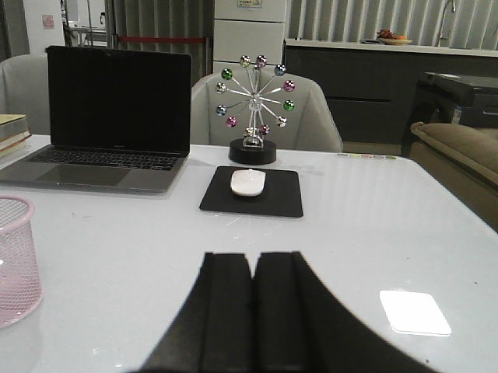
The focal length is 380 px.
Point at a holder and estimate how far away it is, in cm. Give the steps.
Location: (15, 260)
Endpoints: (21, 198), (21, 319)
Size in pixels = 319 − 198 = 121 px
True size ≈ 11.6 cm
Distance = focal length × true size / size in pixels = 380 × 11.6 / 121 = 36.4 cm
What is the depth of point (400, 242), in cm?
53.8
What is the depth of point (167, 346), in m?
0.077
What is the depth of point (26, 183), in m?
0.645
